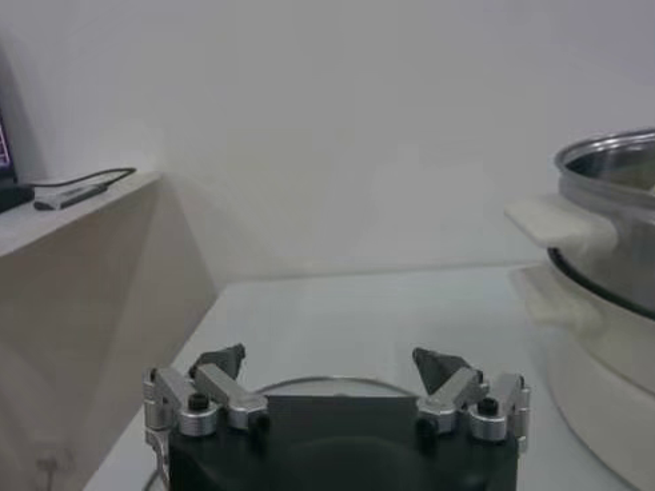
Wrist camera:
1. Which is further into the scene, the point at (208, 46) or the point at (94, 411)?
The point at (94, 411)
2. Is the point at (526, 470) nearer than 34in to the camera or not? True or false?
True
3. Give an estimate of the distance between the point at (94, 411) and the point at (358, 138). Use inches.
30.2in
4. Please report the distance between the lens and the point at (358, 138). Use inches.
25.9in
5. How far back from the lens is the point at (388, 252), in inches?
27.7in
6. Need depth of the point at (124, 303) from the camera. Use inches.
31.4in
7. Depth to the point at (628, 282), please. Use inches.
10.9in
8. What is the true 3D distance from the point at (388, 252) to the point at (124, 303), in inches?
19.3in
